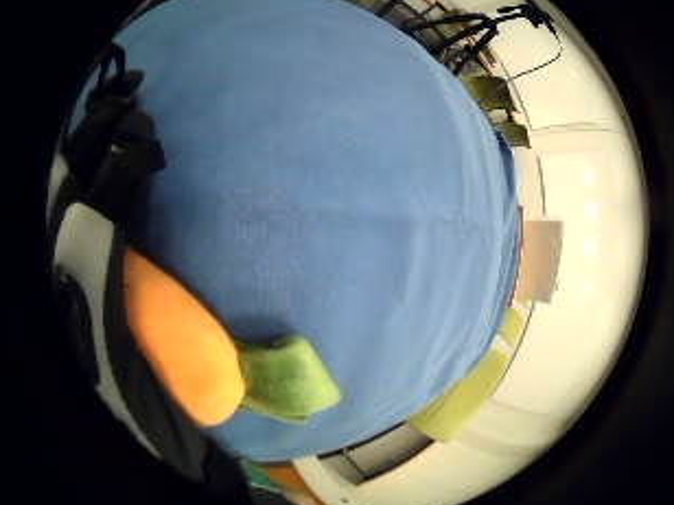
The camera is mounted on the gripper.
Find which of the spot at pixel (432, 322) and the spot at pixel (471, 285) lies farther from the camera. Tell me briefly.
I'd go with the spot at pixel (471, 285).
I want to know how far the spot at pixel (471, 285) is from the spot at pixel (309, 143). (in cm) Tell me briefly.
Roughly 18.8 centimeters in a straight line.
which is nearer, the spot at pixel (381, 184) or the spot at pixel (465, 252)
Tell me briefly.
The spot at pixel (381, 184) is nearer the lens.
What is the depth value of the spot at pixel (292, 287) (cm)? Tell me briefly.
Somewhere near 7.5 centimeters.
